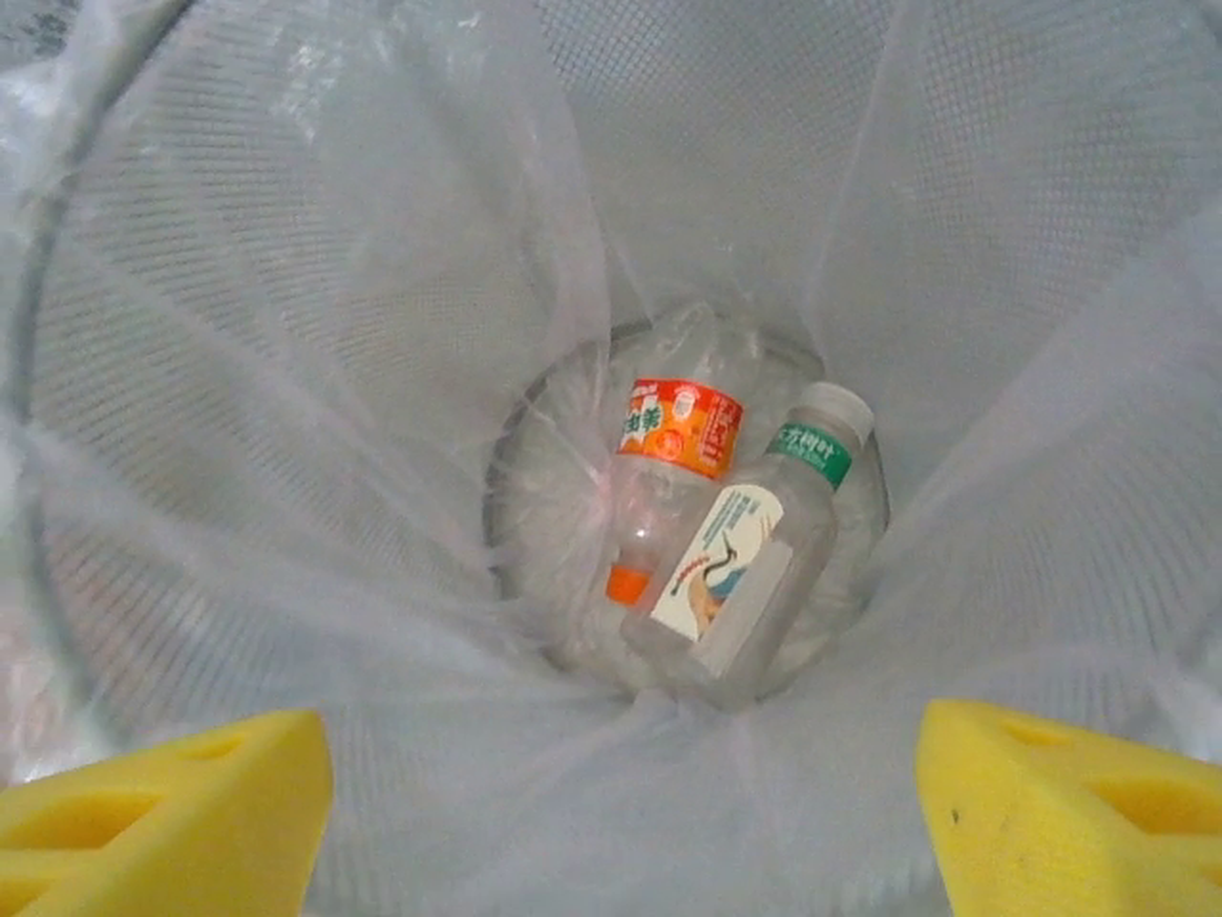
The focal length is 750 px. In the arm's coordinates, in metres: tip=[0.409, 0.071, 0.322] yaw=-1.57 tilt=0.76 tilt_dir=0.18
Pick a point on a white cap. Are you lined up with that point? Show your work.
White cap: pixel (829, 400)
Spot straight below the gripper: (719, 706)
Gap right in the picture ≈ 0.064 m
Gap up in the picture ≈ 0.147 m
Picture right, in the arm's axes = (cos(yaw), sin(yaw)) = (cos(-1.57), sin(-1.57)) = (0.001, -1.000)
Picture up, in the arm's axes = (-sin(yaw), cos(yaw)) = (1.000, 0.001)
Move = gap right × picture right + gap up × picture up = 0.064 × (0.001, -1.000) + 0.147 × (1.000, 0.001) = (0.147, -0.064) m
Target = tip + move = (0.409, 0.071) + (0.147, -0.064) = (0.556, 0.007) m
Length of the move = √(0.147² + (-0.064)²) = 0.160 m
Lined up (within 0.02 m)? 0.160 ≥ 0.02, so no
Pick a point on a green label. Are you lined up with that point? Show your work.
Green label: pixel (799, 440)
Spot straight below the gripper: (719, 706)
Gap right in the picture ≈ 0.046 m
Gap up in the picture ≈ 0.125 m
Picture right, in the arm's axes = (cos(yaw), sin(yaw)) = (cos(-1.57), sin(-1.57)) = (0.001, -1.000)
Picture up, in the arm's axes = (-sin(yaw), cos(yaw)) = (1.000, 0.001)
Move = gap right × picture right + gap up × picture up = 0.046 × (0.001, -1.000) + 0.125 × (1.000, 0.001) = (0.125, -0.046) m
Target = tip + move = (0.409, 0.071) + (0.125, -0.046) = (0.534, 0.025) m
Length of the move = √(0.125² + (-0.046)²) = 0.133 m
Lined up (within 0.02 m)? 0.133 ≥ 0.02, so no
